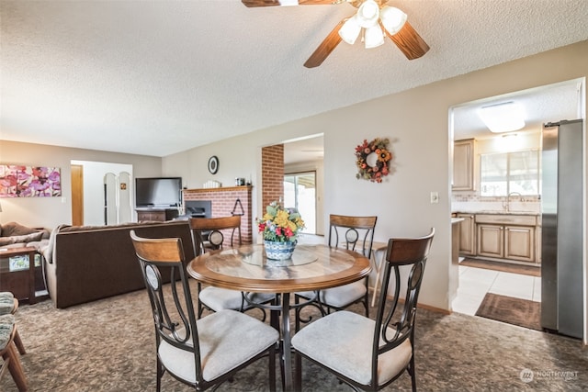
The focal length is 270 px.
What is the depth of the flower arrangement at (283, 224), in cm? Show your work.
Opposite edges: (257, 222), (304, 222)
Real span ≈ 30.2 cm
Apparent span = 304 − 257 = 47 px
Distance from the camera = focal length × real span / apparent span = 270 × 30.2 / 47 = 173.5 cm
